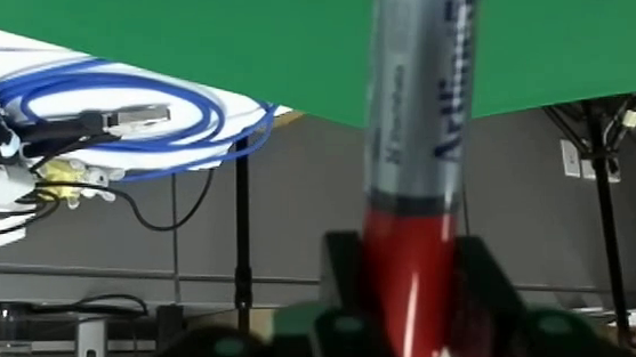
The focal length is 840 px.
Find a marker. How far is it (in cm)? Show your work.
Location: (425, 33)
Endpoints: (371, 71), (472, 78)
Span in the image = √((472 - 371)² + (78 - 71)²) = 101 px
Real span ≈ 1.7 cm
Distance from the camera = focal length × real span / span in the image = 840 × 1.7 / 101 = 14.1 cm
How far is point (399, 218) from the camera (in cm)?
14.7
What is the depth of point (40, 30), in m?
0.493
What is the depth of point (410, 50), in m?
0.136
